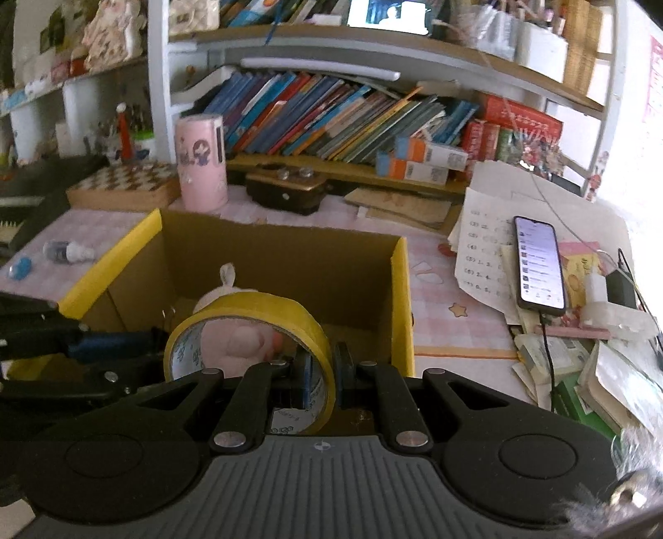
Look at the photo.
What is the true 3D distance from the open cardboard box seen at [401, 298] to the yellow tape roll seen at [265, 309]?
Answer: 10 cm.
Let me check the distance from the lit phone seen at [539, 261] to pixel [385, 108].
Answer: 41 cm.
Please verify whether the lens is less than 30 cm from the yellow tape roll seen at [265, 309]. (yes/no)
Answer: Yes.
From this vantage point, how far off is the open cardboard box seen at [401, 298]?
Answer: 20 cm.
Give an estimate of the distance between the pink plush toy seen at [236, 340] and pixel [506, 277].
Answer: 35 cm.
